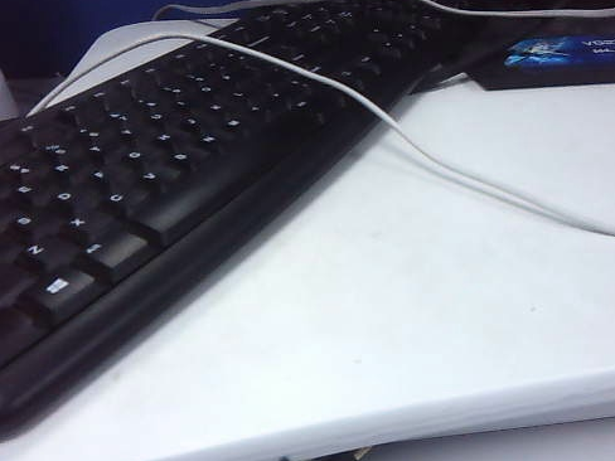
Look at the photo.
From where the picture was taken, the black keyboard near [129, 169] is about 249 millimetres away.
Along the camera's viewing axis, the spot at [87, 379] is 194 millimetres out.
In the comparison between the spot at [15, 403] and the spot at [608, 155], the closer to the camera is the spot at [15, 403].
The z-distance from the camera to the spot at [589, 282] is 216 millimetres.
